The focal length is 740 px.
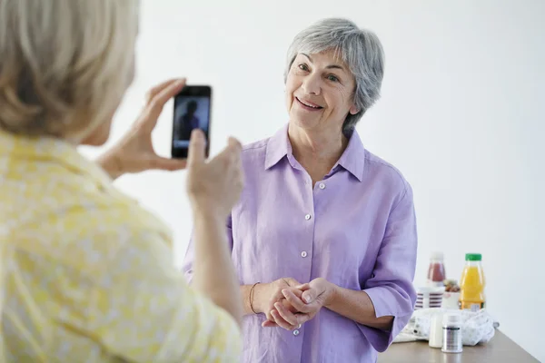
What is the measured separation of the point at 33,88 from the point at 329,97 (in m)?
1.19

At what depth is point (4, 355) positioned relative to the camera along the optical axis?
0.76m

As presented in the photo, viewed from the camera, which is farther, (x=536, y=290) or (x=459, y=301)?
(x=536, y=290)

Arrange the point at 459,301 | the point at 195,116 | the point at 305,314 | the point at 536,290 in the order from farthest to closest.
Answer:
the point at 536,290 > the point at 459,301 > the point at 305,314 > the point at 195,116

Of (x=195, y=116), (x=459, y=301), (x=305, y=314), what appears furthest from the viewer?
(x=459, y=301)

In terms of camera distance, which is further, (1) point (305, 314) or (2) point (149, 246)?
(1) point (305, 314)

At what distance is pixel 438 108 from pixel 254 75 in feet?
3.26

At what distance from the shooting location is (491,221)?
389cm

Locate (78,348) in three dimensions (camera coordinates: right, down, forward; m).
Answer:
(-0.20, 0.17, 0.77)

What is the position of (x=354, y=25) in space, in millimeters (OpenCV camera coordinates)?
(215, -407, 1944)

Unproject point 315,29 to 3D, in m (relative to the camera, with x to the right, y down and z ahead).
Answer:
(0.11, -0.39, 1.91)

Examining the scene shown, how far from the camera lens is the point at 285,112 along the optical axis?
3998mm

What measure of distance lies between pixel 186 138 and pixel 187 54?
2.92 metres

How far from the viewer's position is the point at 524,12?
3.93 m

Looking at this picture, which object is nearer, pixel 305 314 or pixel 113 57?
pixel 113 57

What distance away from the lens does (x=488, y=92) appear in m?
3.94

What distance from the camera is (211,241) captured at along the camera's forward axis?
37.1 inches

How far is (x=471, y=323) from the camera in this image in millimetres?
2326

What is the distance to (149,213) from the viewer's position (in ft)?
2.67

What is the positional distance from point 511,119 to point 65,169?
11.3ft

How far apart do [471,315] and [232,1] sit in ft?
7.52

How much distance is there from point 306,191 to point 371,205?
0.17m

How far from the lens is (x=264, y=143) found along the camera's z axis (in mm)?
1959
